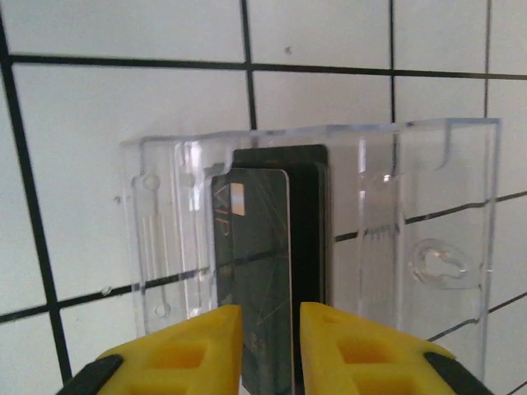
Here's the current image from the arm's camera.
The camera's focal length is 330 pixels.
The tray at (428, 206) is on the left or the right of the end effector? right
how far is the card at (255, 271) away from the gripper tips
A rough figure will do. 21 mm
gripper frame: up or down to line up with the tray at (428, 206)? down
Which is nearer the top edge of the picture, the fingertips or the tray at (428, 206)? the tray at (428, 206)
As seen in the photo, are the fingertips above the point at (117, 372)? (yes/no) yes
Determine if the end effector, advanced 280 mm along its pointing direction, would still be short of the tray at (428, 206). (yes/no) no
